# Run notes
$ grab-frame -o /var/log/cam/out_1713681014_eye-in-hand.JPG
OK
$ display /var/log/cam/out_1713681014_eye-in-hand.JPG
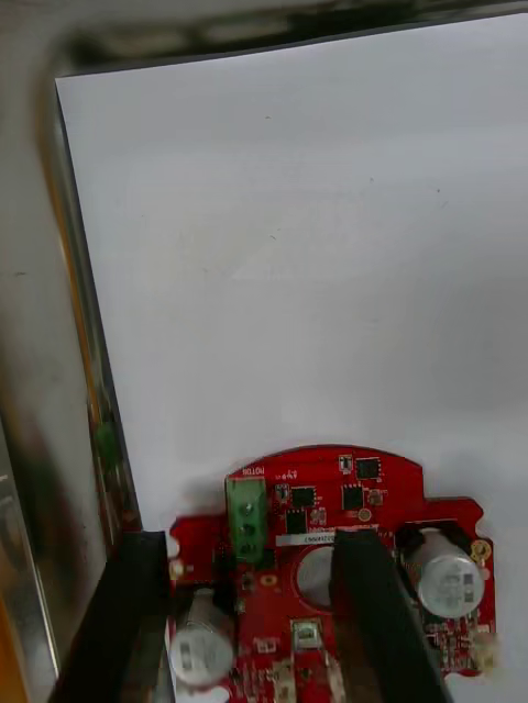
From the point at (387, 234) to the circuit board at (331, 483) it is 6.8 cm.
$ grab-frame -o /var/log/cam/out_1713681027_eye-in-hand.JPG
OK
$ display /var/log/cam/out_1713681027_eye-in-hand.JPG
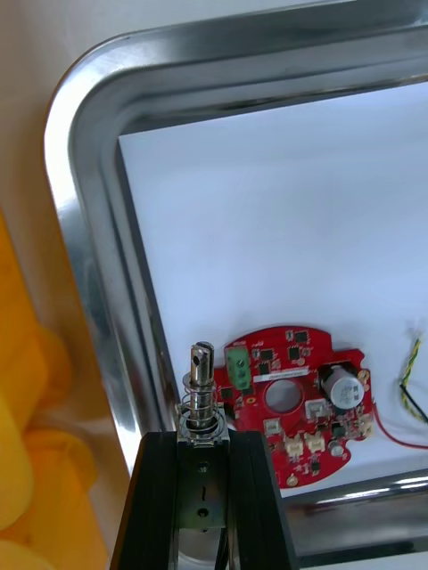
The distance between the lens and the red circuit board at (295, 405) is 18.1 cm.
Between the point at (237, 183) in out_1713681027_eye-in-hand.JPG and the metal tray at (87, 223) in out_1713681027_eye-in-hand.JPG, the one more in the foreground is the metal tray at (87, 223) in out_1713681027_eye-in-hand.JPG.
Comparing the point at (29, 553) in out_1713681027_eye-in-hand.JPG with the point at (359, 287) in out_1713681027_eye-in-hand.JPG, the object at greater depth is the point at (359, 287) in out_1713681027_eye-in-hand.JPG.
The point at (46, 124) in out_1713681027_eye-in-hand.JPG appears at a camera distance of 11.7 cm.
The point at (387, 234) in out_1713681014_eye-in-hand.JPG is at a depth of 10.6 cm.
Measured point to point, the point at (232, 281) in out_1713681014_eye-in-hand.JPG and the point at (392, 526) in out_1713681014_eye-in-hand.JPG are 7.9 cm apart.
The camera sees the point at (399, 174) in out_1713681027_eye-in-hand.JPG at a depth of 15.5 cm.
